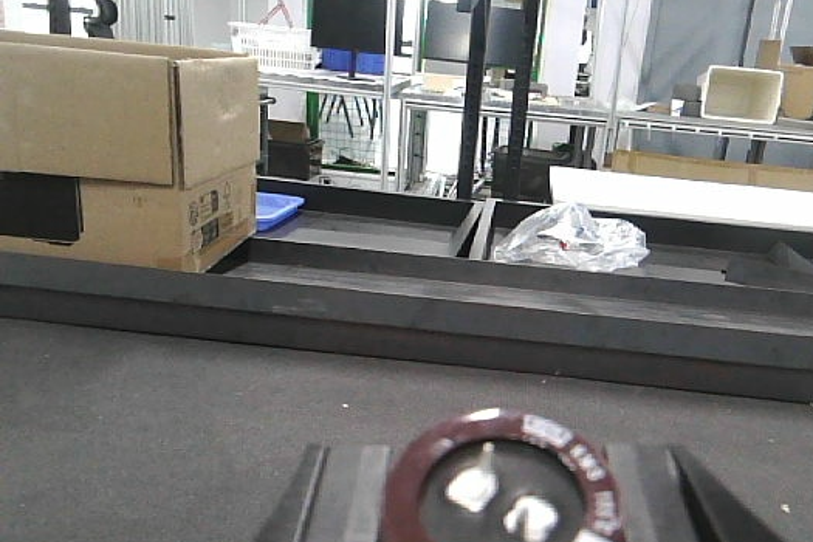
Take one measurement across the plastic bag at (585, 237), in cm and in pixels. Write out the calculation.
True span ≈ 26.3 cm
Opposite edges: (515, 230), (644, 243)
Apparent span = √((644 - 515)² + (243 - 230)²) = 130 px
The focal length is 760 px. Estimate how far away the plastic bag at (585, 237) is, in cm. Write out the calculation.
Distance = focal length × true span / apparent span = 760 × 26.3 / 130 = 153.8 cm
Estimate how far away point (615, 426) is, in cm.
73.7
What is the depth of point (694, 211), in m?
1.934
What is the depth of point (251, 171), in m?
1.045
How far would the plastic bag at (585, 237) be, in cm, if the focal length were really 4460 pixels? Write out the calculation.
Distance = focal length × true span / apparent span = 4460 × 26.3 / 130 = 902.3 cm
